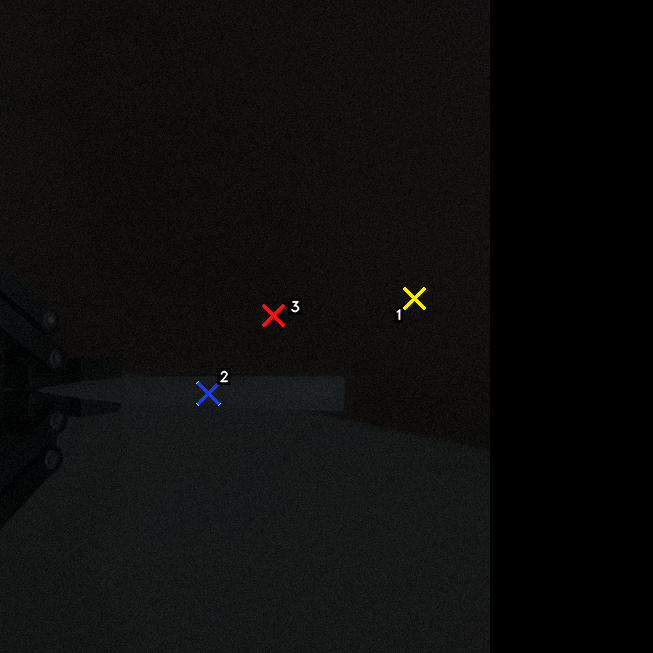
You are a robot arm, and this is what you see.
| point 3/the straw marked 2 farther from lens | Point 3. |
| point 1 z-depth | 0.52 m. |
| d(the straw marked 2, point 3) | 0.47 m. |
